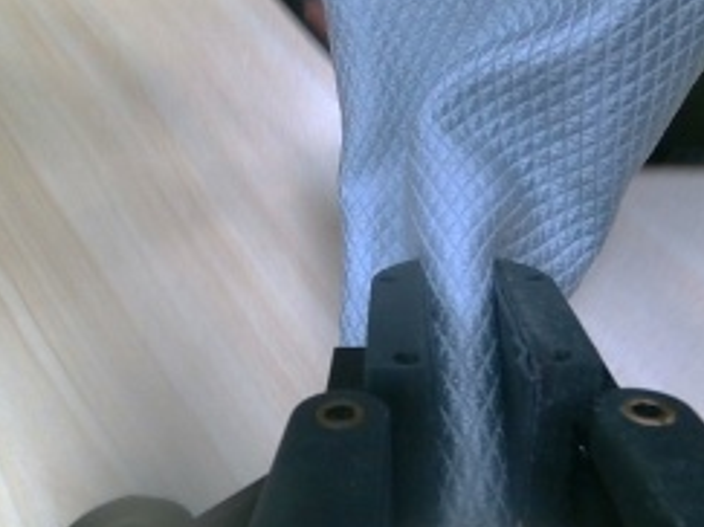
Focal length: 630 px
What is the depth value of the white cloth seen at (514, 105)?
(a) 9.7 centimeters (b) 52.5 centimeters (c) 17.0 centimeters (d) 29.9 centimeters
(a)
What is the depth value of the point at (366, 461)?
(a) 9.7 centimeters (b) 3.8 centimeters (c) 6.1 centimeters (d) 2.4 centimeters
(c)
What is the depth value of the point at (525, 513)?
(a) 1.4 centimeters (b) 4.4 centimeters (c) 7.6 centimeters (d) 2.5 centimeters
(c)
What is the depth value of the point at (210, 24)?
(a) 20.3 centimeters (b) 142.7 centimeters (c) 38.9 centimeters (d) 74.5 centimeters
(a)
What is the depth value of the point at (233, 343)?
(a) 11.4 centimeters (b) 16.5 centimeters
(b)
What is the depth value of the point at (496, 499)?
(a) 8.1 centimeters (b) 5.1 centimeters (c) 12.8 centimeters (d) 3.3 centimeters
(a)
